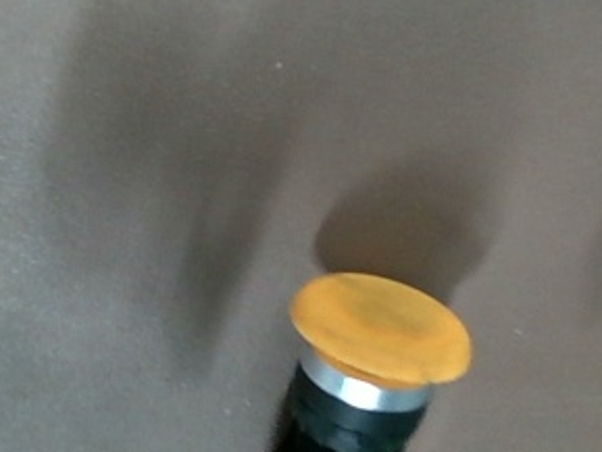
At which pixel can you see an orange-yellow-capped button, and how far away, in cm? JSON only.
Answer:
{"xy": [342, 444], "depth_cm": 16.0}

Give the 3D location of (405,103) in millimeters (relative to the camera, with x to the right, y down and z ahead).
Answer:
(22, -25, 166)

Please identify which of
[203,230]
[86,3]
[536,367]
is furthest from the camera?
[536,367]

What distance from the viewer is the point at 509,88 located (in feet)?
0.543

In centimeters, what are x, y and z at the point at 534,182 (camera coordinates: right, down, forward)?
(5.2, -1.0, 17.5)

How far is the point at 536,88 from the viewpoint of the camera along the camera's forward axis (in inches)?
6.53

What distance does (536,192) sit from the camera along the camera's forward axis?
176 millimetres

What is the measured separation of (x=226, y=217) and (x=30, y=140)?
0.134 ft

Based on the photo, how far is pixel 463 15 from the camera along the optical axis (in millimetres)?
159

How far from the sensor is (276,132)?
0.547ft

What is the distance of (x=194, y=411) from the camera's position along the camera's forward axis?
195 mm

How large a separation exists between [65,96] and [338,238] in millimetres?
62

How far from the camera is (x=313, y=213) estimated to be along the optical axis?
17.5 cm

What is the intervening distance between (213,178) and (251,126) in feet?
0.045

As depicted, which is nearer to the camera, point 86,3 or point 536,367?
point 86,3

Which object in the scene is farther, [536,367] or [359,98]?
[536,367]

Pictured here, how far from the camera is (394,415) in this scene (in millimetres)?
158

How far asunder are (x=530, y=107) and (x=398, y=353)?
59 mm
